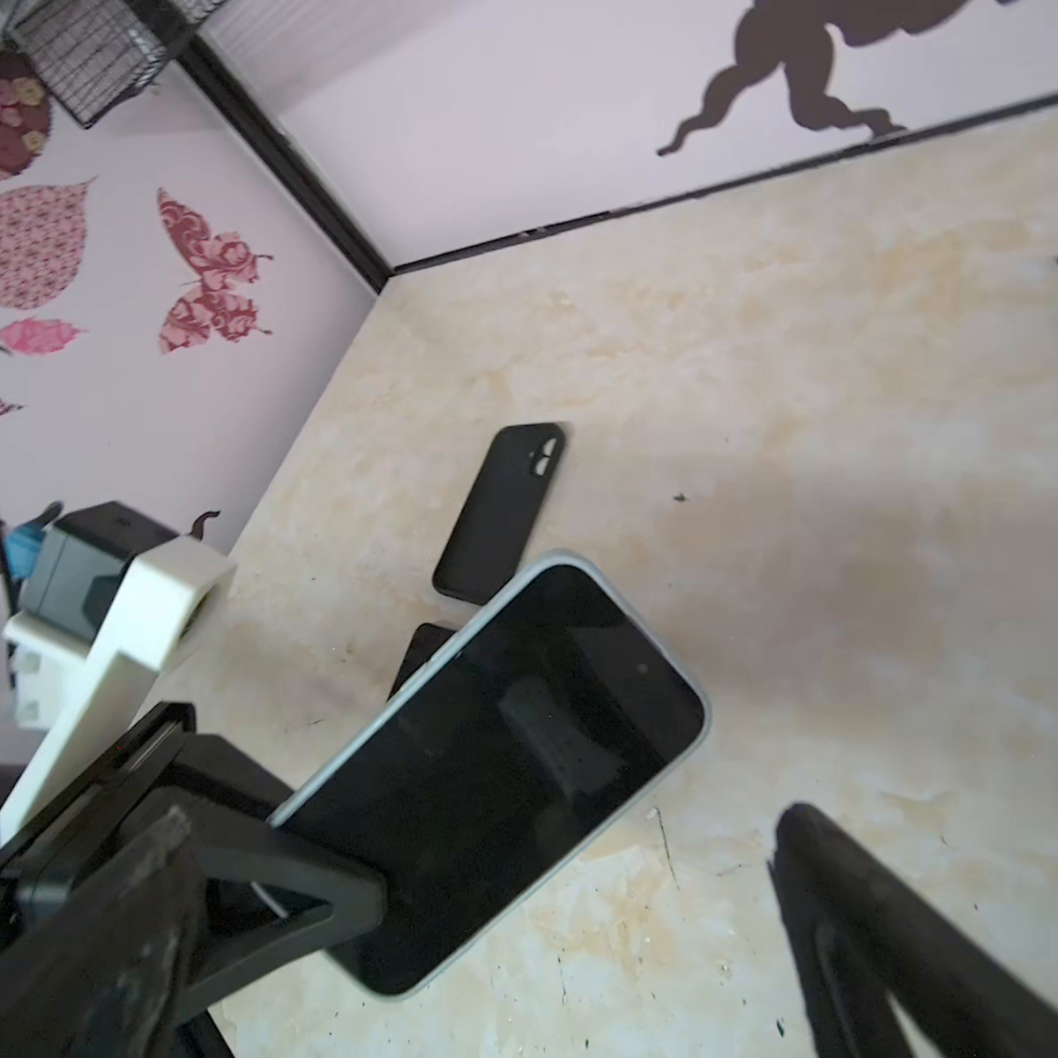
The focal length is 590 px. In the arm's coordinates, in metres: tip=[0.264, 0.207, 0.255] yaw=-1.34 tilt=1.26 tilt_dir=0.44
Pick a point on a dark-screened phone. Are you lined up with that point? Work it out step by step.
Dark-screened phone: pixel (496, 770)
Where the gripper would land if lowered vertically: (802, 977)
Error right in the image ≈ -0.043 m
Error up in the image ≈ 0.040 m
Image right, in the arm's axes = (cos(yaw), sin(yaw)) = (cos(-1.34), sin(-1.34)) = (0.229, -0.973)
Image up, in the arm's axes = (-sin(yaw), cos(yaw)) = (0.973, 0.229)
Move = error right * image right + error up * image up = -0.043 * (0.229, -0.973) + 0.040 * (0.973, 0.229) = (0.029, 0.051) m
Goal = tip + move = (0.264, 0.207) + (0.029, 0.051) = (0.293, 0.258) m
Length of the move = sqrt(0.029^2 + 0.051^2) = 0.059 m
Lined up (within 0.02 m)? 0.059 >= 0.02, so no
